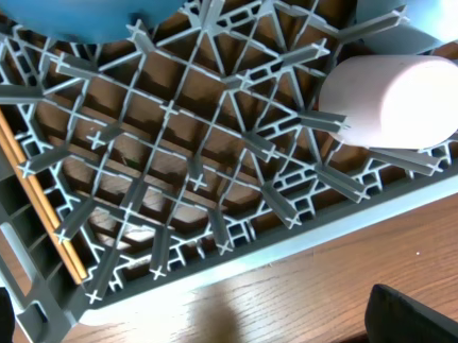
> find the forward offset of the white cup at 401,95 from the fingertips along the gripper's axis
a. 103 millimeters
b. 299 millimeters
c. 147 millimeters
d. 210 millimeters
c.
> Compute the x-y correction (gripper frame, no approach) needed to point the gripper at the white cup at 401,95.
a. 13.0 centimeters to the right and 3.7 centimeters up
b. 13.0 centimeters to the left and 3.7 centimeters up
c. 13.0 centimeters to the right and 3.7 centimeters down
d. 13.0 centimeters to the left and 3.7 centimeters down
a.
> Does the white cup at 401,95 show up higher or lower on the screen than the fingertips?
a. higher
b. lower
a.
